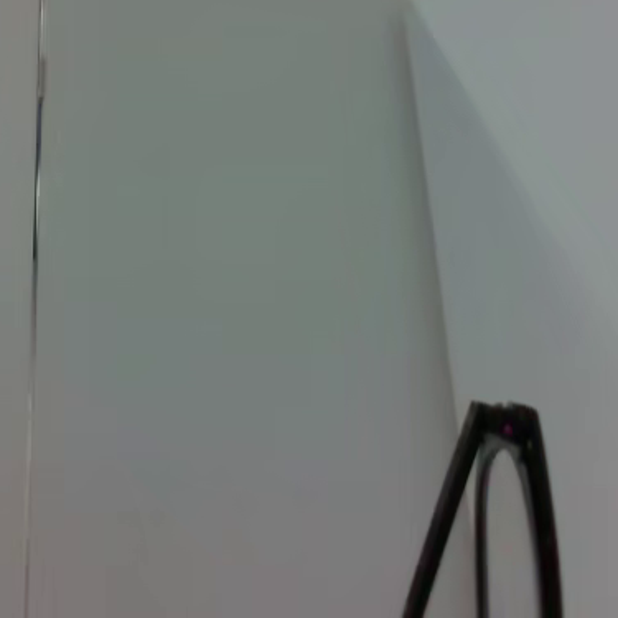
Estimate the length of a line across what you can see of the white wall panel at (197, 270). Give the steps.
True size ≈ 36.3 cm
Opposite edges: (38, 268), (435, 275)
Apparent size = sqrt((435 - 38)^2 + (275 - 268)^2) = 397 px
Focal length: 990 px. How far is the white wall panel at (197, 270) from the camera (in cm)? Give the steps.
Depth = focal length * true size / apparent size = 990 * 36.3 / 397 = 90.5 cm
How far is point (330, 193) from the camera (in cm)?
91.4
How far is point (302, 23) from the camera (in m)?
0.945
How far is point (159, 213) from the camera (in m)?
0.857
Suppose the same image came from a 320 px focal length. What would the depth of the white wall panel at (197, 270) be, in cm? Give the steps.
Depth = focal length * true size / apparent size = 320 * 36.3 / 397 = 29.3 cm
